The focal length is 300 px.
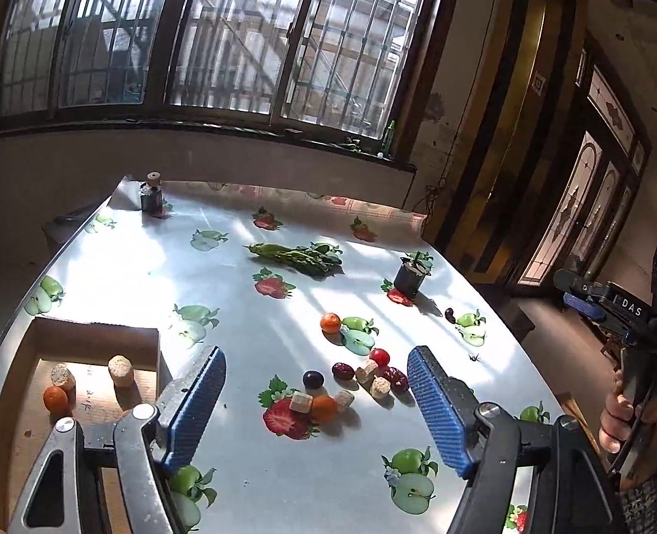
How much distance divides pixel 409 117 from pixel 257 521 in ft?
5.326

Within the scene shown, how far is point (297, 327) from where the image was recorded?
46.7 centimetres

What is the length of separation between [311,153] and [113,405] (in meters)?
1.310

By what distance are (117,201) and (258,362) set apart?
559 mm

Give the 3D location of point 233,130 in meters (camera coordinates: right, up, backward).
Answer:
(-0.421, 0.615, -1.203)

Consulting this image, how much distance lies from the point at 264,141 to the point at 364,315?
1.041 m

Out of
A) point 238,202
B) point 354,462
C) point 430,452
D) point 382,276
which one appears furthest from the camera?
point 238,202

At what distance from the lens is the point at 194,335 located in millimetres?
392

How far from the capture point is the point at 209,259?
21.71 inches

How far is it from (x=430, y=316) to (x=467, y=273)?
3.837ft

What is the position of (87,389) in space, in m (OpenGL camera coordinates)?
(-0.289, -0.148, -0.253)

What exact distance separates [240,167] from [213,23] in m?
0.774

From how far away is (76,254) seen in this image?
0.421 meters

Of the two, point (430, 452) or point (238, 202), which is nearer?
point (430, 452)

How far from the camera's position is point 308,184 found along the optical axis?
1.436 meters

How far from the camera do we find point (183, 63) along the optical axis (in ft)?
3.527

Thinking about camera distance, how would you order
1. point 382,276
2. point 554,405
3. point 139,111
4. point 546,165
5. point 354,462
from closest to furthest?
point 354,462 < point 554,405 < point 382,276 < point 139,111 < point 546,165

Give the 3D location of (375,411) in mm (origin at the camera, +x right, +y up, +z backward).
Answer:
(65, -194, -369)

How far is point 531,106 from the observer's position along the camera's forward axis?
3.541ft

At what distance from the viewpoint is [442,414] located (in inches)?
3.16

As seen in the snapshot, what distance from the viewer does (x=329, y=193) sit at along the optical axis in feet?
4.891

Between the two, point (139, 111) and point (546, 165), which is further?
point (546, 165)
